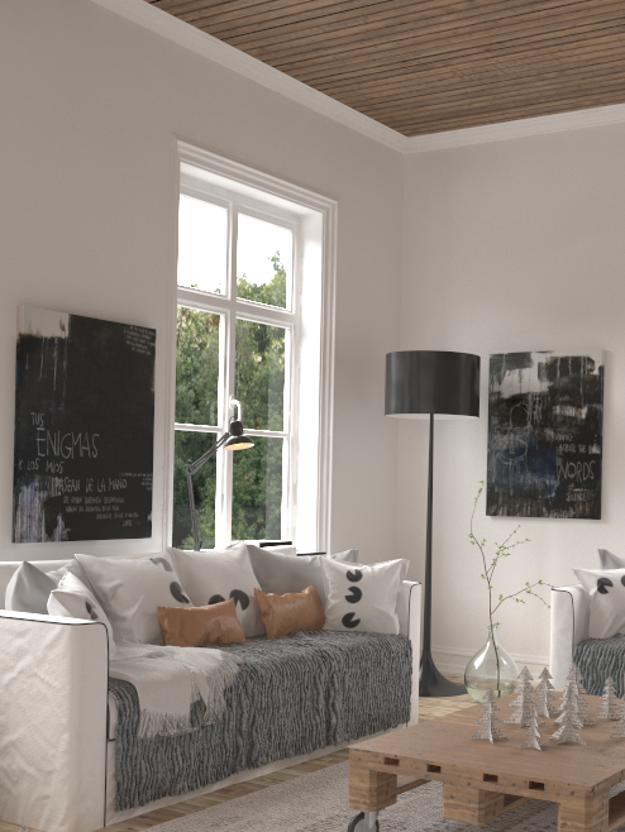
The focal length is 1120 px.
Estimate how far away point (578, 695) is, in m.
3.607
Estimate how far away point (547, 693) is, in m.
3.764
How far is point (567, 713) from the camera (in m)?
3.370
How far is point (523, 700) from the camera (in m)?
3.600
